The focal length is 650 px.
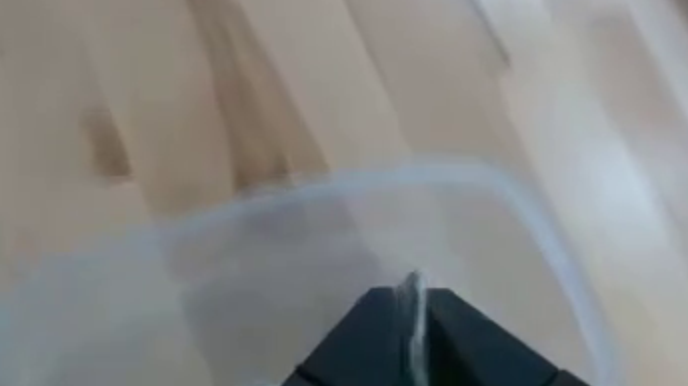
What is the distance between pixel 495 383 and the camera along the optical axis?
0.071 m

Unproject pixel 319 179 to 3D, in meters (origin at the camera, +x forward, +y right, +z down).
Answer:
(0.204, -0.008, -0.004)

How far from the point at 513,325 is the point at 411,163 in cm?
6.2

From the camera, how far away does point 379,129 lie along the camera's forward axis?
0.218 m

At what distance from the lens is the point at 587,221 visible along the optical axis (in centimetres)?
23.2

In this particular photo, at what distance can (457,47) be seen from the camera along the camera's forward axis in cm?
24.2

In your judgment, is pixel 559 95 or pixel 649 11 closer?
pixel 559 95

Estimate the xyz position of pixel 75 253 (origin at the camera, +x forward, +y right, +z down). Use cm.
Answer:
(17.4, -7.1, 1.6)

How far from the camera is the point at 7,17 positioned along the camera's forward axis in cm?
19.1

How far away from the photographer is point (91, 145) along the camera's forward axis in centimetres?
18.6

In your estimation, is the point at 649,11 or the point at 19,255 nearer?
the point at 19,255

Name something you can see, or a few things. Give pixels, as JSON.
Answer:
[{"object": "clear plastic container", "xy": [207, 289]}, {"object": "thin pale strip", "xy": [413, 301]}]

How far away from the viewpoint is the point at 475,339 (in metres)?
0.084

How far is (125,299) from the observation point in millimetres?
173

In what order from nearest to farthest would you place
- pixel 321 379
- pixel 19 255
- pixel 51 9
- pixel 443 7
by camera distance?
pixel 321 379, pixel 19 255, pixel 51 9, pixel 443 7

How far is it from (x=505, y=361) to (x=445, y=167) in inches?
5.80

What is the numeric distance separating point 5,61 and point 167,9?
0.164 feet

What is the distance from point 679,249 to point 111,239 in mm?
200
